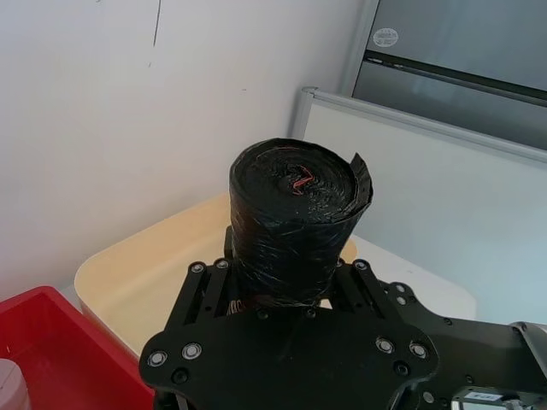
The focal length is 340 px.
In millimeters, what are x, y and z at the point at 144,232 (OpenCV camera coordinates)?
(-180, 45, 463)

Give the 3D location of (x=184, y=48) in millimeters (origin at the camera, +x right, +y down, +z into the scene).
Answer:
(-122, -205, 452)

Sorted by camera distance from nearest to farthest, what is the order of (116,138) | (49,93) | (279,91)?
(49,93) < (116,138) < (279,91)

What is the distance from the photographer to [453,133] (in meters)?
0.672

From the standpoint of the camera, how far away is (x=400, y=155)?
733 millimetres

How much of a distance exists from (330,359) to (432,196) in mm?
713

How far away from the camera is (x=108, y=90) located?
38.9 centimetres

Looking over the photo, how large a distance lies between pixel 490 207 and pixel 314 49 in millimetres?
505

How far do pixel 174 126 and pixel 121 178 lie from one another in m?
0.108

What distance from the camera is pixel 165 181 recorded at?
529mm

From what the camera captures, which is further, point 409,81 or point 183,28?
point 409,81

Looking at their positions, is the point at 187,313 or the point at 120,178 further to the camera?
the point at 120,178

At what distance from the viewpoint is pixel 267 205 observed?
0.118m

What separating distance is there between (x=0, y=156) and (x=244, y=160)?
31.8 cm

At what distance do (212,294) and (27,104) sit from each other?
0.312 m

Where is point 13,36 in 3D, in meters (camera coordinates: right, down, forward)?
(-0.231, -0.145, 0.295)

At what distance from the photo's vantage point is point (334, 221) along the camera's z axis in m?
0.113

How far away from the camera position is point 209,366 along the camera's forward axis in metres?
0.098

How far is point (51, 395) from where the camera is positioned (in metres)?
0.331

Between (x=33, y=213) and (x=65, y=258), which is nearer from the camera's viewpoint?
(x=33, y=213)

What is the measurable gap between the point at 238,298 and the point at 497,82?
936 millimetres

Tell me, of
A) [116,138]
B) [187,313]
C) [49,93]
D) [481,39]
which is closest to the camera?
[187,313]

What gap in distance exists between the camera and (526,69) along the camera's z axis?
0.788 m
